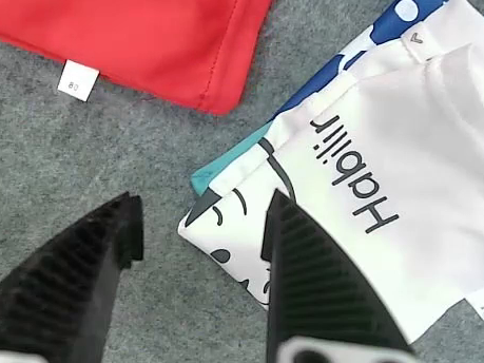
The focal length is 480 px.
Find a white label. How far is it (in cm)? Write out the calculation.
Location: (78, 79)
Opposite edges: (72, 96), (83, 65)
Size in the image = √((83 - 72)² + (96 - 65)²) = 33 px
Actual size ≈ 1.7 cm
Distance from the camera = focal length · actual size / size in the image = 480 · 1.7 / 33 = 24.7 cm
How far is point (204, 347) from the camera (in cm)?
31.8
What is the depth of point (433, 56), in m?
0.197
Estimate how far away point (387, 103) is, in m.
0.211
